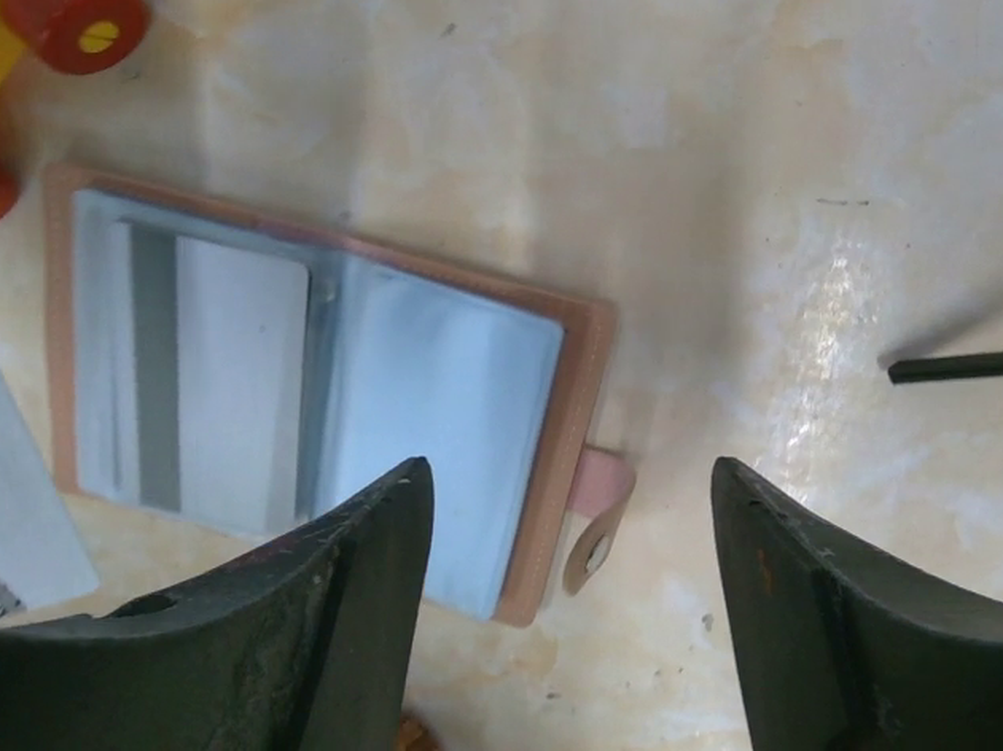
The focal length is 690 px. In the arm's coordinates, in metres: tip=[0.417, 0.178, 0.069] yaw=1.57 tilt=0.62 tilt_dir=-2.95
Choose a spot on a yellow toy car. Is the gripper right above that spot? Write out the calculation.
Yellow toy car: at (81, 26)
Where the gripper would land: (595, 408)
Offset right in the picture: about -0.117 m
Offset up in the picture: about 0.094 m
Picture right, in the arm's axes = (cos(yaw), sin(yaw)) = (cos(1.57), sin(1.57)) = (0.001, 1.000)
Picture up, in the arm's axes = (-sin(yaw), cos(yaw)) = (-1.000, 0.001)
Move = offset right * picture right + offset up * picture up = -0.117 * (0.001, 1.000) + 0.094 * (-1.000, 0.001) = (-0.094, -0.117) m
New position = tip + move = (0.417, 0.178) + (-0.094, -0.117) = (0.323, 0.061) m
Length of the move = sqrt((-0.094)^2 + (-0.117)^2) = 0.150 m
Lined up (within 0.02 m)? 0.150 >= 0.02, so no
